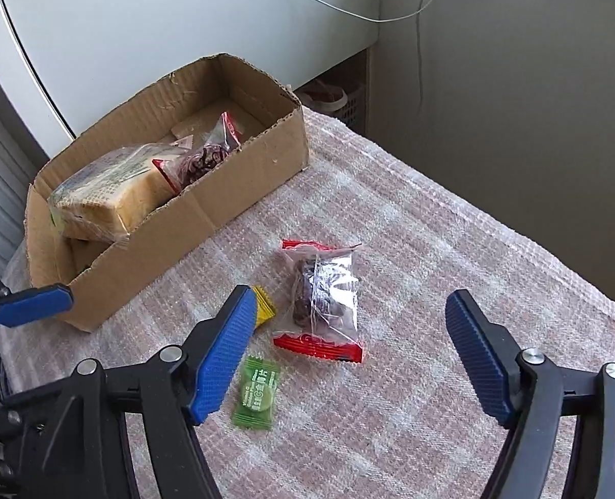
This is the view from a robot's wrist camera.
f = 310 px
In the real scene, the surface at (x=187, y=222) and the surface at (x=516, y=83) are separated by 560 millimetres, point to point.
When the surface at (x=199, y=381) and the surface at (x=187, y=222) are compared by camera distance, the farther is the surface at (x=187, y=222).
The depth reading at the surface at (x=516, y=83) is 406 millimetres.
